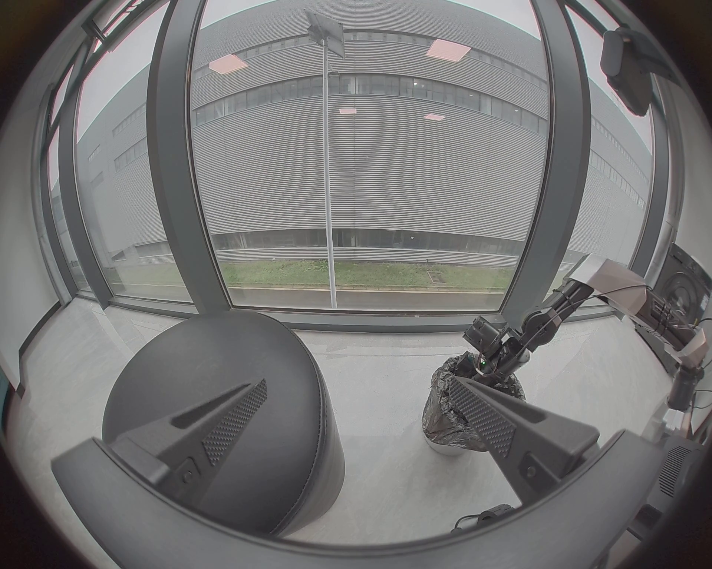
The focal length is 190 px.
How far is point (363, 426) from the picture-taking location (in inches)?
19.92

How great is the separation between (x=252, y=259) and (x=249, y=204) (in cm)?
24.0

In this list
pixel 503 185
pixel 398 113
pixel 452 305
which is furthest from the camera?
pixel 452 305

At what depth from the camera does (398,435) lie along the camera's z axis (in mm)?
480

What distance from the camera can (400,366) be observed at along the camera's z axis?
69.9 cm

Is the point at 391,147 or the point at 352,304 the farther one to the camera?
the point at 352,304

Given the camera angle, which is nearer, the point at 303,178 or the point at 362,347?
the point at 303,178

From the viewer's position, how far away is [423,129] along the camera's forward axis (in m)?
0.507

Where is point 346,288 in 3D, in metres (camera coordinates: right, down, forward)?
(-0.042, 0.014, 0.839)

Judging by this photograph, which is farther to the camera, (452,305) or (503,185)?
(452,305)

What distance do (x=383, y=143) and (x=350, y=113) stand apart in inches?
5.75

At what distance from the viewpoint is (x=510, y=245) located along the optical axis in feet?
2.293

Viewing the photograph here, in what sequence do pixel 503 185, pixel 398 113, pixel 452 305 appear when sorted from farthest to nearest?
pixel 452 305 > pixel 503 185 > pixel 398 113

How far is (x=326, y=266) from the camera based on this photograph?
0.788 meters

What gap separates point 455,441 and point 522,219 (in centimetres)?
85.0

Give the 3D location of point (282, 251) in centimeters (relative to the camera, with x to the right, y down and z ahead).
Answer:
(-30.1, -13.9, 75.6)

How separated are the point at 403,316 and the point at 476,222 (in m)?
0.515

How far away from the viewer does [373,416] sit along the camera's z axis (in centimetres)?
53.5

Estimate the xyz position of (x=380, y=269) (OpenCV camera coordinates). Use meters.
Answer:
(0.099, -0.065, 0.788)

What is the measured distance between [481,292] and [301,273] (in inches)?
33.28

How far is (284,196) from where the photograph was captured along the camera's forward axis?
641 millimetres

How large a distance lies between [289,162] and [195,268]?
22.39 inches

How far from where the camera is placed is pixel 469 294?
0.841m
